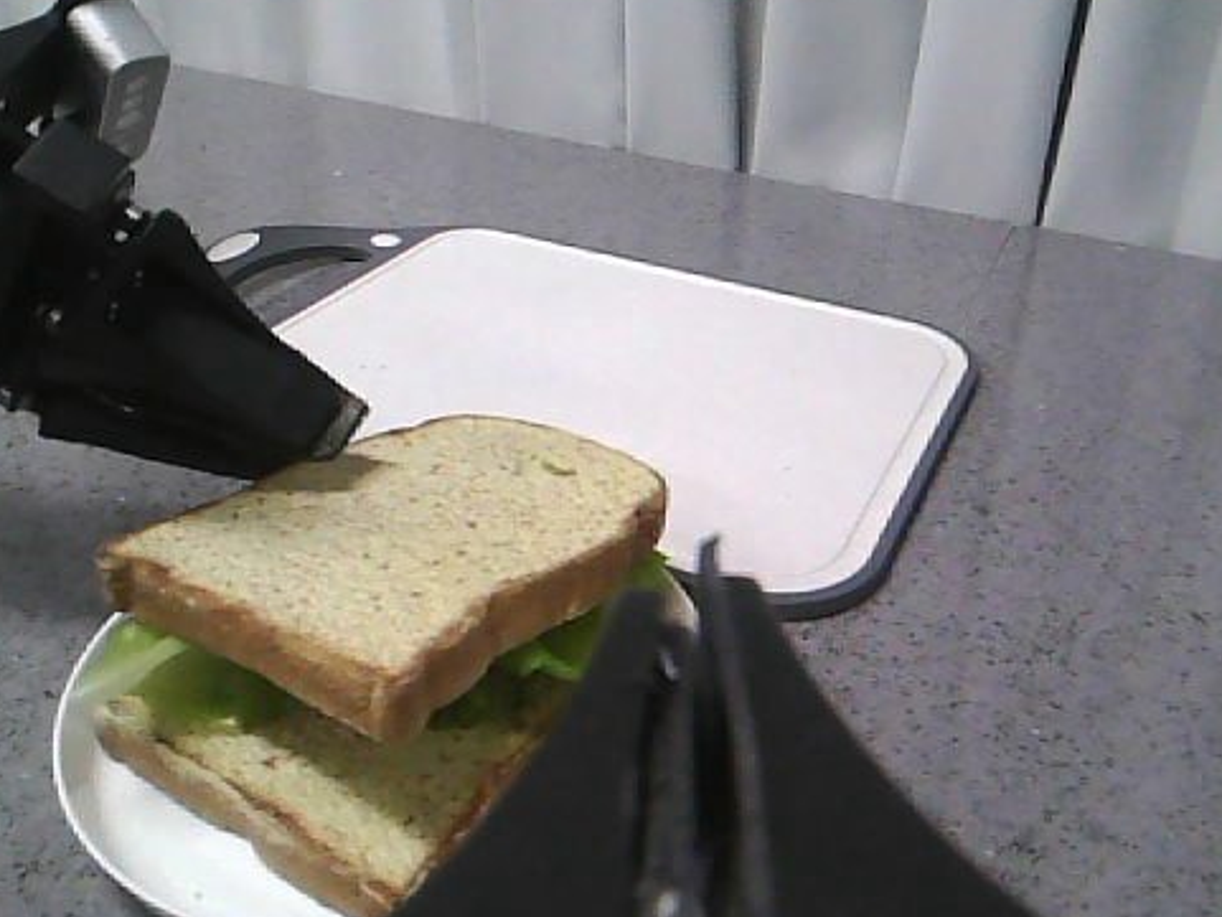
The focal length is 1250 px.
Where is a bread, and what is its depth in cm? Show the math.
Pixel: (364, 577)
Endpoints: (224, 654), (656, 474)
Span in the image = sqrt((656 - 224)^2 + (654 - 474)^2) = 468 px
Real span: about 13.5 cm
Distance from the camera = focal length * real span / span in the image = 1250 * 13.5 / 468 = 36.1 cm
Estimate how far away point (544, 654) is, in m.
0.341
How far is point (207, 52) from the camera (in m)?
0.979
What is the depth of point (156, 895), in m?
0.309
